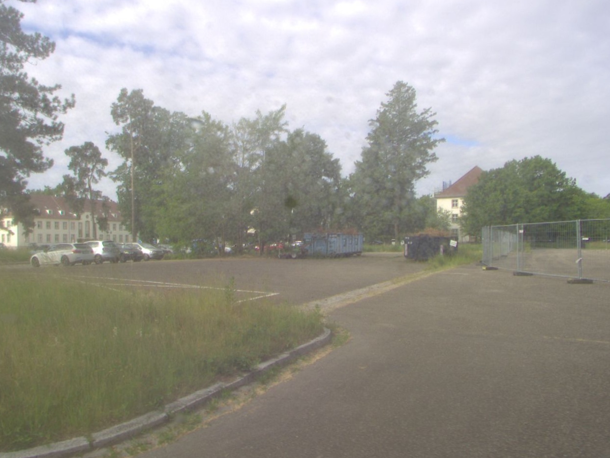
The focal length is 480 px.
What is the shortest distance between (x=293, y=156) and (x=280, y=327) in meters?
26.3

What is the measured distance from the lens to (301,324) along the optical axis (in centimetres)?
764

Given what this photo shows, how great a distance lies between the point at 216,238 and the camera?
3580 cm

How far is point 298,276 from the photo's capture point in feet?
61.1

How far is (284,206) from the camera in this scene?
3440 centimetres

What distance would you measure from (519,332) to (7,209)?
146ft

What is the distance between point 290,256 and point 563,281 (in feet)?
60.9

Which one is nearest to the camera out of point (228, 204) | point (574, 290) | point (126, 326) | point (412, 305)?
point (126, 326)

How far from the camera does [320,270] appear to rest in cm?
2226

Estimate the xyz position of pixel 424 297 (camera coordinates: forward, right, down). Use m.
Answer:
(13.05, 3.09, 1.73)

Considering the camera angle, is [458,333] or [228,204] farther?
[228,204]

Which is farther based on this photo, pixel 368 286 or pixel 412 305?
pixel 368 286

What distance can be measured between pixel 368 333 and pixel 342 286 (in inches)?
295

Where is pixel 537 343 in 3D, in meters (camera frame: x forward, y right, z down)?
(7.39, 3.35, 1.61)

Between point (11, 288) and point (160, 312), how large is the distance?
232cm

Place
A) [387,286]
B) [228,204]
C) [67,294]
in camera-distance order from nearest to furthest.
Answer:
1. [67,294]
2. [387,286]
3. [228,204]

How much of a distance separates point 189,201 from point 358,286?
22.3 m

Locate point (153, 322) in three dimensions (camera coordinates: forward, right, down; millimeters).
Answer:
(6090, -1969, 1170)

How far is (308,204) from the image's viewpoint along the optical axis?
109ft

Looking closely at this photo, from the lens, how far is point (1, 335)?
19.7ft

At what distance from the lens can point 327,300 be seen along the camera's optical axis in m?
13.0

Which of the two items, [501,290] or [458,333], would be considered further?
[501,290]

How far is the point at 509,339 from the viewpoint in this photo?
764cm
